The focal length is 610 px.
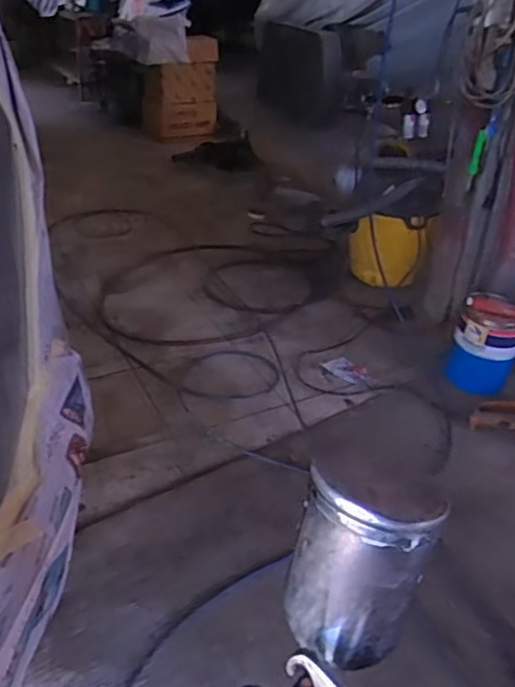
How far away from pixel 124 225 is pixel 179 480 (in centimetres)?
153.2

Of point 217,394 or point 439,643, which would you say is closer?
point 439,643

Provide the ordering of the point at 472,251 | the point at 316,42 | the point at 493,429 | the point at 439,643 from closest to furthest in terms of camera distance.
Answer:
the point at 439,643 → the point at 493,429 → the point at 472,251 → the point at 316,42

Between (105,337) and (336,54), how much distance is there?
142.8 centimetres

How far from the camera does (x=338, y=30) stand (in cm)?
228.5

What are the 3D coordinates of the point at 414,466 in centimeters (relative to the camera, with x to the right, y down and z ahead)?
(36.1, 28.1, 142.3)

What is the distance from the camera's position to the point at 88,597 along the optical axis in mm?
1078

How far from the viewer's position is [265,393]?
5.291 ft

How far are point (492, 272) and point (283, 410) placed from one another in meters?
0.726

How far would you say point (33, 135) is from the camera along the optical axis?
2.402ft

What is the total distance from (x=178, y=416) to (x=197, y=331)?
1.519ft

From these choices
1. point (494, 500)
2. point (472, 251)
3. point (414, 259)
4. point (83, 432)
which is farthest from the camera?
point (414, 259)

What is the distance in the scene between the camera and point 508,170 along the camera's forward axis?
61.51 inches

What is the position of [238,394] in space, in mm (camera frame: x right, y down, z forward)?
(-50, 132, 1607)

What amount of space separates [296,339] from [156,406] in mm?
484

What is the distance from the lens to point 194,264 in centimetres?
223.6

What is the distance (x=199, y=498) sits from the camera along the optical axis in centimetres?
127.5

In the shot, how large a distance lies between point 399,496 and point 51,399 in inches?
34.88

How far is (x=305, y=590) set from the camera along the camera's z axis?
0.351m

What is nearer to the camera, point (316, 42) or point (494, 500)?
point (494, 500)

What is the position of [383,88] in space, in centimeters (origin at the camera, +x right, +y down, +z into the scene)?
(50.9, -102.9, 239.3)

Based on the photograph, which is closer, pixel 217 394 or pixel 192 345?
pixel 217 394

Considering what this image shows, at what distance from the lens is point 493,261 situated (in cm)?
171.9
